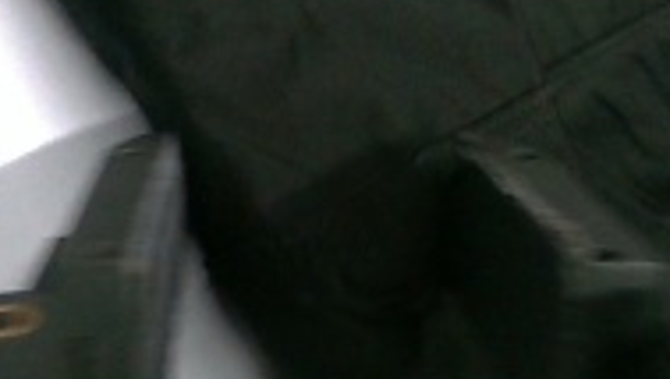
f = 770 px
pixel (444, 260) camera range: 10.3 cm
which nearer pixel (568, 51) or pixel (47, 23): Pixel (47, 23)
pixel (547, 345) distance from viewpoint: 7.7 cm
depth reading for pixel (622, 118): 16.4 cm
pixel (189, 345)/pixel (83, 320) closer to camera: Pixel (83, 320)
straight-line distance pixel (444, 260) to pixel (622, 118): 7.9 cm
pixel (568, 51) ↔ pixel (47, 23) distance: 10.2 cm
